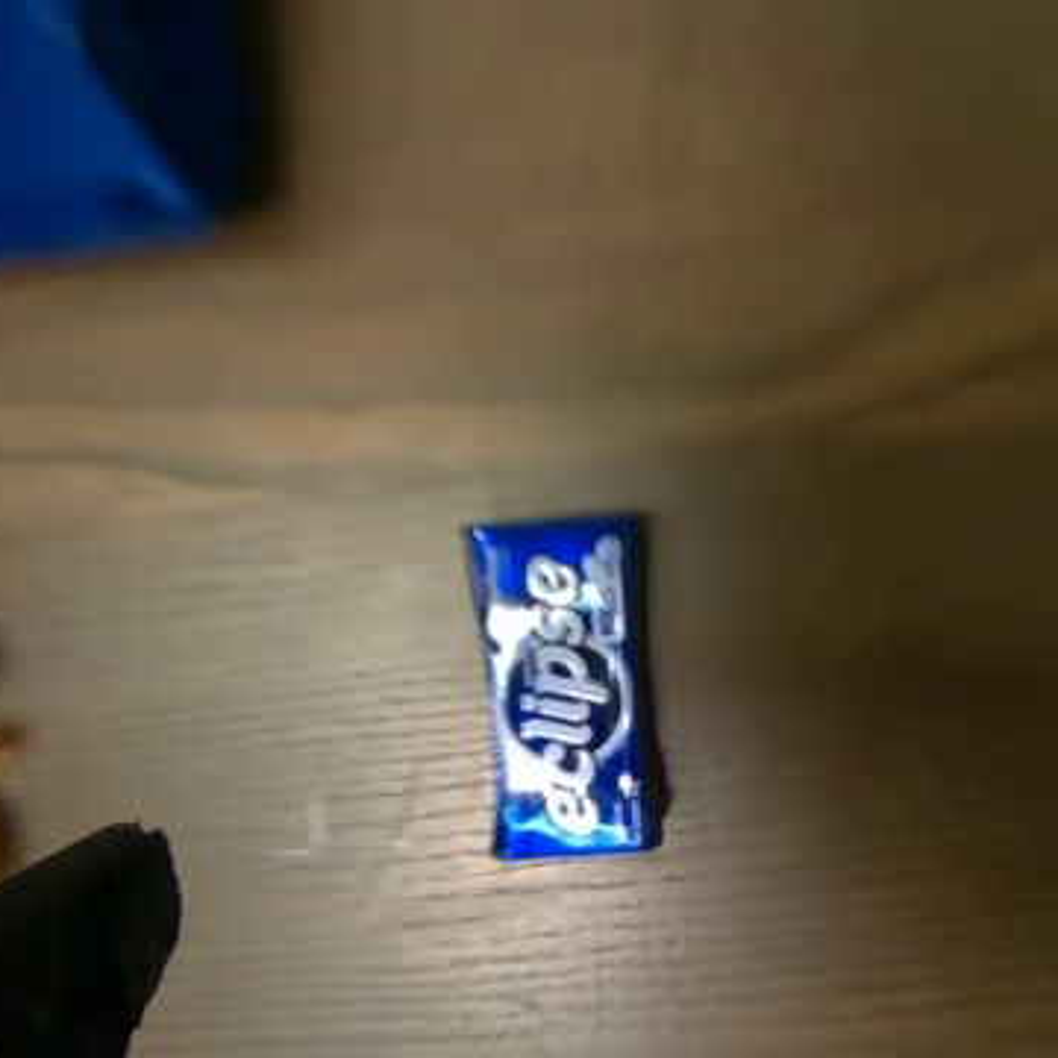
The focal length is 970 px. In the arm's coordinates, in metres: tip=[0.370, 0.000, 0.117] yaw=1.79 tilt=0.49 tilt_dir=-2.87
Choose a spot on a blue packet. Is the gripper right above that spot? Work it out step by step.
Blue packet: at (565, 692)
Going straight down, the gripper lands at: (655, 659)
Gap right in the image: about -0.020 m
Gap up in the image: about -0.005 m
Image right, in the arm's axes = (cos(yaw), sin(yaw)) = (cos(1.79), sin(1.79)) = (-0.217, 0.976)
Image up, in the arm's axes = (-sin(yaw), cos(yaw)) = (-0.976, -0.217)
Move = gap right * image right + gap up * image up = -0.020 * (-0.217, 0.976) + (-0.005) * (-0.976, -0.217) = (0.009, -0.018) m
New position = tip + move = (0.370, 0.000) + (0.009, -0.018) = (0.379, -0.018) m
Distance to move = sqrt(0.009^2 + (-0.018)^2) = 0.02012 m
Lined up (within 0.02 m)? 0.02012 >= 0.02, so no
